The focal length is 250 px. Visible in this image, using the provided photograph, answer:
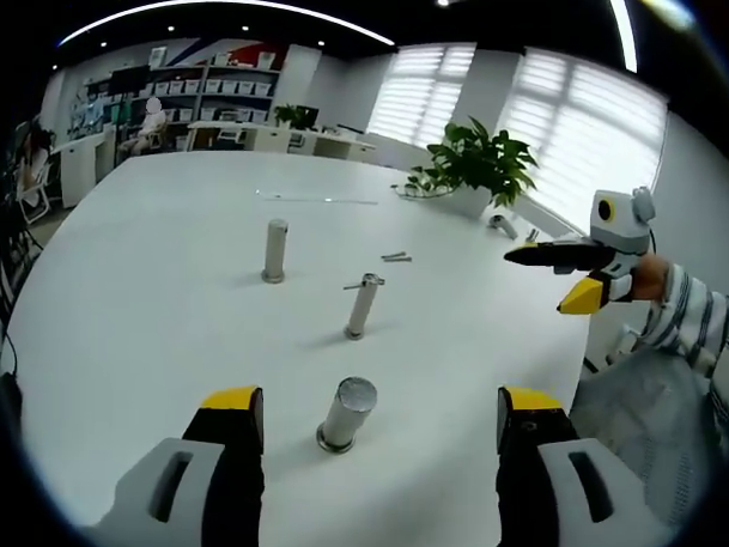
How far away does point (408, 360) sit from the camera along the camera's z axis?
222mm

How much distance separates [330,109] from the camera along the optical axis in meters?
4.65

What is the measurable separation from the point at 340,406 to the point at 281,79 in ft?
18.04

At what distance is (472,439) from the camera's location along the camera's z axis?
0.523ft

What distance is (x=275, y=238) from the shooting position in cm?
23.6

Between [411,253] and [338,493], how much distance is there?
368mm

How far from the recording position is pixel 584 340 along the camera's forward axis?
0.35 m

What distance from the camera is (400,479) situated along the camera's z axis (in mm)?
125

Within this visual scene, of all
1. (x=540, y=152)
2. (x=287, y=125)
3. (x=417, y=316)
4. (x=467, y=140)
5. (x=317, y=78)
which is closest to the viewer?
(x=417, y=316)

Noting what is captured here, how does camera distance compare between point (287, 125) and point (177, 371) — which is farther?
point (287, 125)

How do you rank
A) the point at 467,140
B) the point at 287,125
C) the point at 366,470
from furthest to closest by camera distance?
the point at 287,125 > the point at 467,140 > the point at 366,470

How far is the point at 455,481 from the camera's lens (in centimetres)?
12.6

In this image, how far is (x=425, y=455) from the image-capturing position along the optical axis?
144mm

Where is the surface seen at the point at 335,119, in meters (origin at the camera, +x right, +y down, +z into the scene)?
(-0.637, -3.258, 4.633)

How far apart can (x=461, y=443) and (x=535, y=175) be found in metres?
2.64

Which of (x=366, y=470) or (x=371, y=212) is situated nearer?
(x=366, y=470)

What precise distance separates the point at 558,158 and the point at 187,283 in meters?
2.76

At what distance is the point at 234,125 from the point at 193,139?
0.76m

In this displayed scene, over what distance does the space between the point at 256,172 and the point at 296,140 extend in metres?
4.03

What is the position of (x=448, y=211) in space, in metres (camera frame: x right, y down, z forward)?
(0.283, -0.213, 0.814)

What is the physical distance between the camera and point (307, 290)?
0.878ft

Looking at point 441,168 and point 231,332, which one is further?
point 441,168

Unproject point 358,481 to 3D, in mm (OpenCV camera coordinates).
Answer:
(-6, 130, 119)
